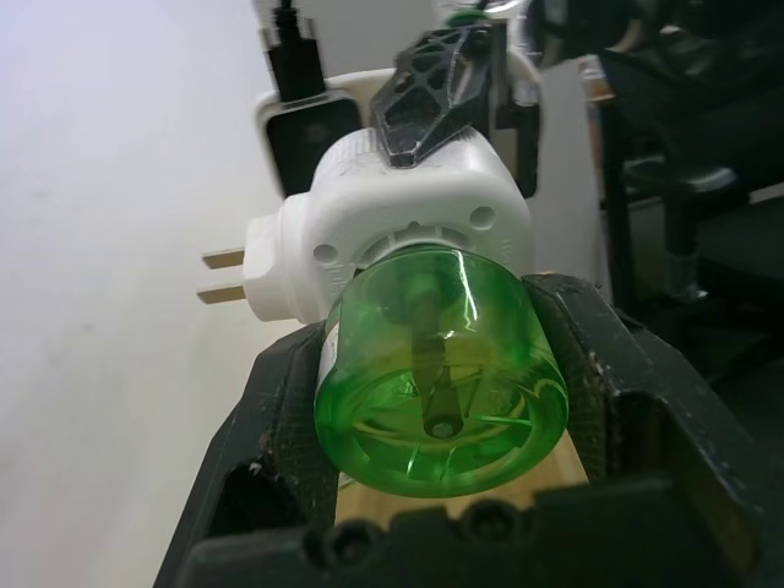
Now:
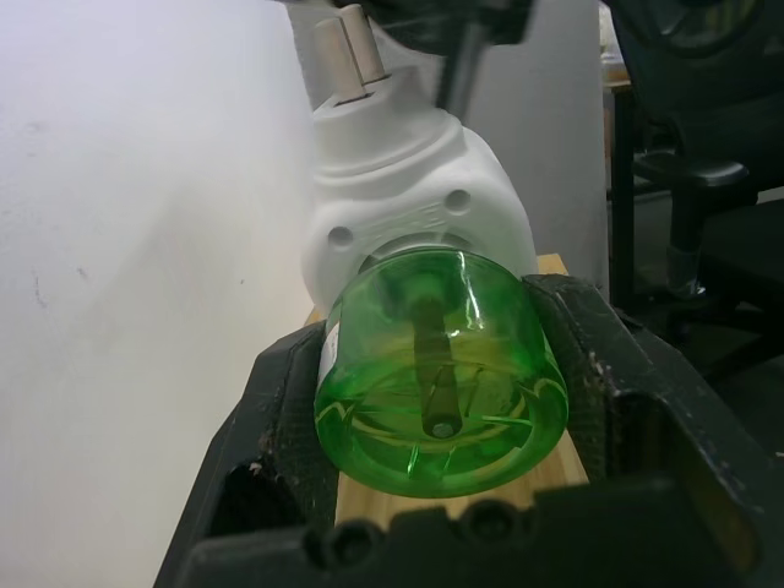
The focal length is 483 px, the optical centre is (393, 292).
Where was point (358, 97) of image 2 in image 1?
moved
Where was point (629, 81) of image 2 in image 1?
[612, 95]
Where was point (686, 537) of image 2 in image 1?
on the gripper
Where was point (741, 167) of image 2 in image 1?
[730, 171]
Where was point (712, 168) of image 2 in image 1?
[700, 174]
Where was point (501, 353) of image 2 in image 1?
moved
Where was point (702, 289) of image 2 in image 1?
[702, 293]
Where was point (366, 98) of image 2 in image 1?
moved
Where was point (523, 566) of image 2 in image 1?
on the gripper
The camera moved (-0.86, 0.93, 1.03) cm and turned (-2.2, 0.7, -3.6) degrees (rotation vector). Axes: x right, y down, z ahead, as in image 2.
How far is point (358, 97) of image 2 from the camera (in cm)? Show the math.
In image 1: it moved, so can't triangulate
Estimated depth ≈ 10.4 cm
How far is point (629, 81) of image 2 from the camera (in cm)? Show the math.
In image 1: (612, 95)
Lens distortion: small
Without the rotation = (612, 95) rotated by (2.2, -0.7, 3.6) degrees = (621, 88)
Disparity in x = 621 - 629 = -8 px, too small to triangulate
Estimated depth ≈ 91.4 cm
